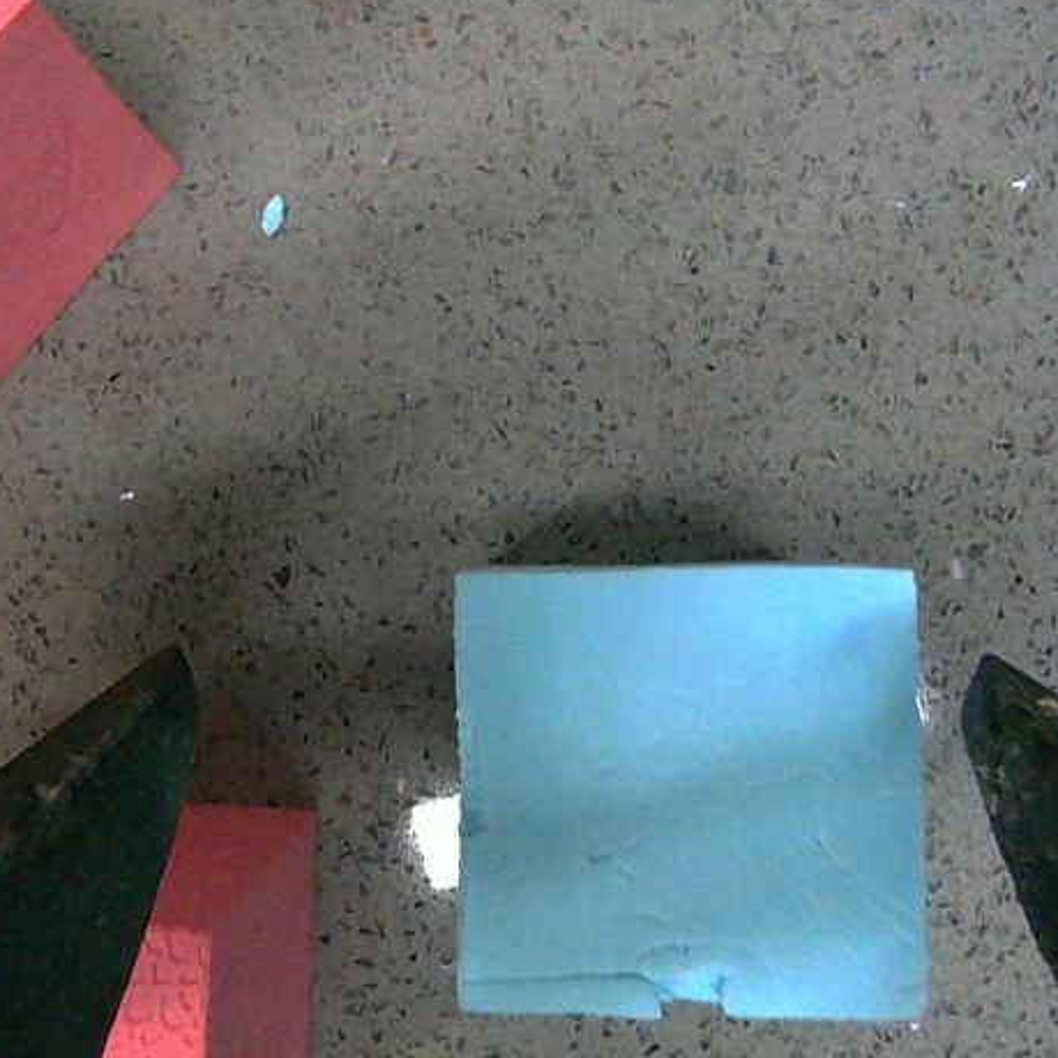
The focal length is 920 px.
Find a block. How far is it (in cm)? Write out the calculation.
Location: (685, 794)
Edge pixels: (460, 796), (923, 793)
Size in pixels = √((923 − 460)² + (796 − 793)²) = 463 px
Actual size ≈ 5.7 cm
Depth = focal length × actual size ÷ size in pixels = 920 × 5.7 ÷ 463 = 11.3 cm
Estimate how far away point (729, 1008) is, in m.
0.113
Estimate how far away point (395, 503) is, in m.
0.181
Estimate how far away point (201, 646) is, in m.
0.180
